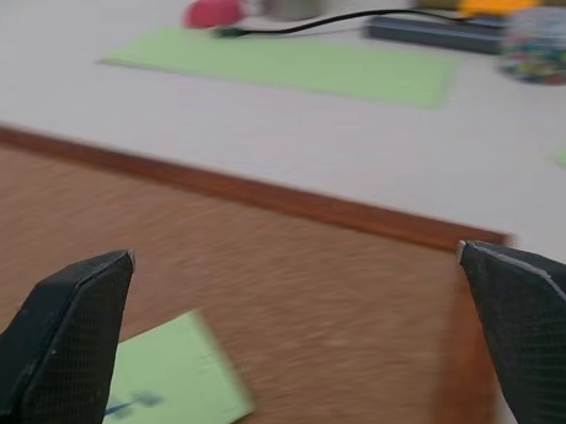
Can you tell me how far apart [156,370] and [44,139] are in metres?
0.188

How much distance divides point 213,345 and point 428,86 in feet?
0.898

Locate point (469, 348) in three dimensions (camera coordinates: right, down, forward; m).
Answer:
(0.063, 0.046, 0.167)

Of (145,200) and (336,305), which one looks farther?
(145,200)

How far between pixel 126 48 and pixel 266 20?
147 mm

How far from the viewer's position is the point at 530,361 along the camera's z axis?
3.12 inches

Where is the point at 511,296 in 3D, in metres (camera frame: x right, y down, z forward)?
(0.039, 0.015, 0.085)

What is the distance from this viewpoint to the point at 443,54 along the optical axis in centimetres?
41.7

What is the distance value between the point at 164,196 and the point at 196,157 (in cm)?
5.3

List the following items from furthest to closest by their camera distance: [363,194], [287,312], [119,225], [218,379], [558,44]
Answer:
[558,44]
[363,194]
[119,225]
[287,312]
[218,379]

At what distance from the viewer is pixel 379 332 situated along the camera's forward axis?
174mm

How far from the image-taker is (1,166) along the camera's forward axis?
10.51 inches

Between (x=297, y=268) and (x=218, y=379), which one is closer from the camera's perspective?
(x=218, y=379)

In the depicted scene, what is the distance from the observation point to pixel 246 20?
19.56 inches

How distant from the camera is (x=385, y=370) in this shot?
162mm

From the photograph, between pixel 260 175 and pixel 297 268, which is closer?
pixel 297 268

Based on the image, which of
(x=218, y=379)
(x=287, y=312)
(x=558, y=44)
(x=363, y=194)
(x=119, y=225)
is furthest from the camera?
(x=558, y=44)

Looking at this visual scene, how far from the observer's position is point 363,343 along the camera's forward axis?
170mm

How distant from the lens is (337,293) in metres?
0.189

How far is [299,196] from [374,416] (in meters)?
0.112

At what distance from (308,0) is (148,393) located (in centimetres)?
43.7

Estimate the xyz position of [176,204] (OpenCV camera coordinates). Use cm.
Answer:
(-5.2, -0.3, 23.4)

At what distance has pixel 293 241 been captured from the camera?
0.212m
